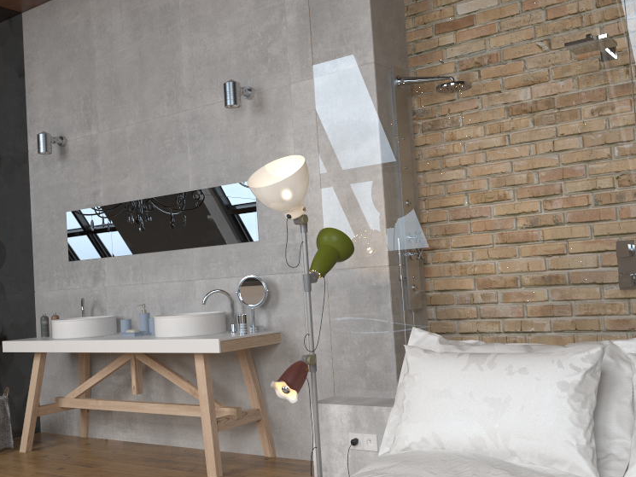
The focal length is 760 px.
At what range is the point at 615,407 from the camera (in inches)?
101

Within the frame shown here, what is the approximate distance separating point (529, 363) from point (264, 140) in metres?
2.54

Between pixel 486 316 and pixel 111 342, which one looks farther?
pixel 111 342

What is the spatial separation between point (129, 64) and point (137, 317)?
180cm

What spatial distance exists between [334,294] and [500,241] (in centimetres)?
85

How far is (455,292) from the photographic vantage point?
3.26 m

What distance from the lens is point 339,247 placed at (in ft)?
11.0

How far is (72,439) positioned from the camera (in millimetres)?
5488

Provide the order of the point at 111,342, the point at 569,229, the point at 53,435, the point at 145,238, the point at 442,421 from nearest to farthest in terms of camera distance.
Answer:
1. the point at 442,421
2. the point at 569,229
3. the point at 111,342
4. the point at 145,238
5. the point at 53,435

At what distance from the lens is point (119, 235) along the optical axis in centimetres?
535

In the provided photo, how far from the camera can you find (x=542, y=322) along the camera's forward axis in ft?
10.0

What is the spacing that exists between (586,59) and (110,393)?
12.9ft

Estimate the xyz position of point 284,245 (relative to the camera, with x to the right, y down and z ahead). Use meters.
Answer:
(-0.20, 0.04, 4.55)

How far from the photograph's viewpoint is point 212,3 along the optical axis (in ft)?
16.0

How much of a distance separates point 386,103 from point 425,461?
1.66 metres

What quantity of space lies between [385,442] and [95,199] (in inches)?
134

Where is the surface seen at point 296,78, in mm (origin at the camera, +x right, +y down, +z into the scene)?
(-128, -950, 4508)

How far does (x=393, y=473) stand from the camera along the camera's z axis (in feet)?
7.91

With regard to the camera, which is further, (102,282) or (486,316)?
(102,282)

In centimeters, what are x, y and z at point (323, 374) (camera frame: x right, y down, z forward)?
(3, 78, 438)

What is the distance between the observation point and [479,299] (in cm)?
320

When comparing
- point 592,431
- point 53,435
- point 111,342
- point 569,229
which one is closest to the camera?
point 592,431

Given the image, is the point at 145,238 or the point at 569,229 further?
the point at 145,238
